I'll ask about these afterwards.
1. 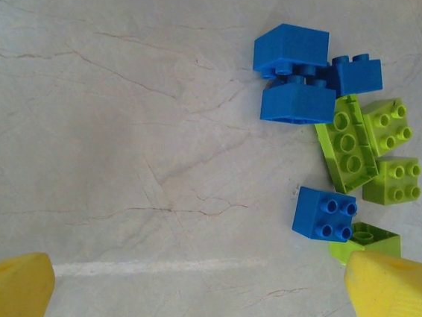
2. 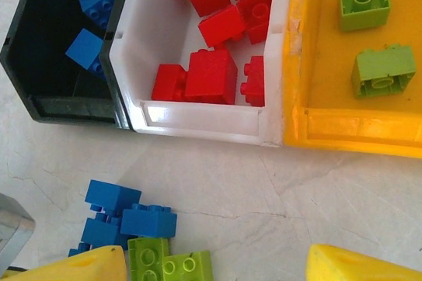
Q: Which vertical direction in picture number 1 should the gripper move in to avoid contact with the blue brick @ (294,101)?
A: down
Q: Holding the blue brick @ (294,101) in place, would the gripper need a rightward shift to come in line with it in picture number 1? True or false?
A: true
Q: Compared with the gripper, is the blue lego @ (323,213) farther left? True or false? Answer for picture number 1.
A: false
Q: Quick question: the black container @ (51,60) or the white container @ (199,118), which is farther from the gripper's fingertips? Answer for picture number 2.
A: black container
